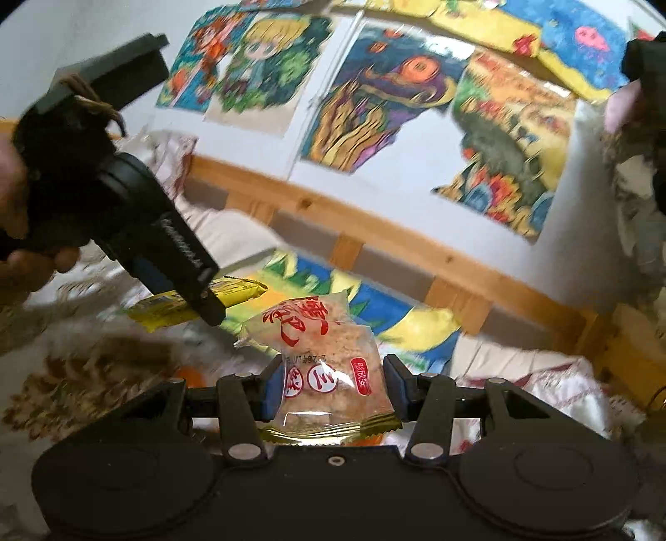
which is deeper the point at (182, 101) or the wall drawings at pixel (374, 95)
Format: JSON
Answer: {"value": "point at (182, 101)"}
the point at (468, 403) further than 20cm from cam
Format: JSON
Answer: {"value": false}
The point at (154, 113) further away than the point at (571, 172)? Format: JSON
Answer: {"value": true}
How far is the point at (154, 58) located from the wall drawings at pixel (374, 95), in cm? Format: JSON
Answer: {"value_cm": 55.5}
